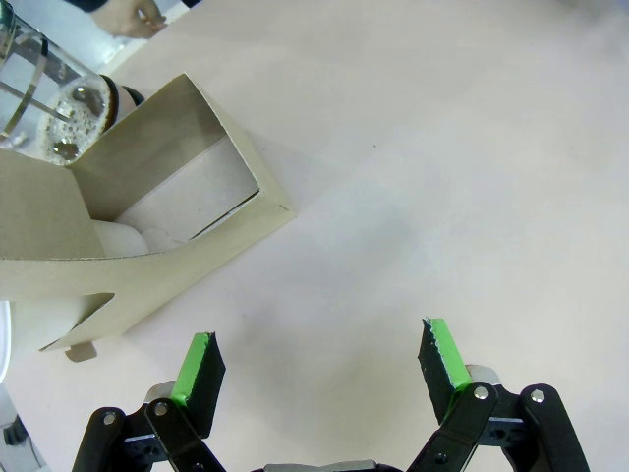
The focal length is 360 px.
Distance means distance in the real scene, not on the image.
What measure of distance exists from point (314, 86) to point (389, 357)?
0.203 metres

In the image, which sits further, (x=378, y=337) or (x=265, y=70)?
(x=265, y=70)

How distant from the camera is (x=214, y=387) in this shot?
0.404 ft

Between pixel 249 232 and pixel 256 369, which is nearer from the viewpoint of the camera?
pixel 249 232

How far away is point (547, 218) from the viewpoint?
0.723 feet

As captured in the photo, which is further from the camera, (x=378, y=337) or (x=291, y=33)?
(x=291, y=33)

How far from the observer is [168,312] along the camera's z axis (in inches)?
9.93

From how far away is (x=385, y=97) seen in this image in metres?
0.243

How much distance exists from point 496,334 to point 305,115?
20.8 cm

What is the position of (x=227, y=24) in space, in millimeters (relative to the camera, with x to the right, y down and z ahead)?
(-76, -191, 268)

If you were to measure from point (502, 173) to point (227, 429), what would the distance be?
0.277m

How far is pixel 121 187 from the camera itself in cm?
23.3

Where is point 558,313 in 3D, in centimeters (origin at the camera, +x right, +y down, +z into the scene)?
(17.9, 5.3, 21.4)

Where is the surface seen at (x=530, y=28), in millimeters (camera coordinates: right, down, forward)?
(190, -187, 231)

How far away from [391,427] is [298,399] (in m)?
0.069

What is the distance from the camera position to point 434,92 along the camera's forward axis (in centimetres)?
23.9

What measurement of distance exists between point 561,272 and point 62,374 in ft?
1.434

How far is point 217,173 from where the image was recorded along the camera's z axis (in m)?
0.255

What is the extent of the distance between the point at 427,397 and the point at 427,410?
0.033 ft

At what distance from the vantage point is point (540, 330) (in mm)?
215

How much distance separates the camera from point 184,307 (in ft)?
0.823
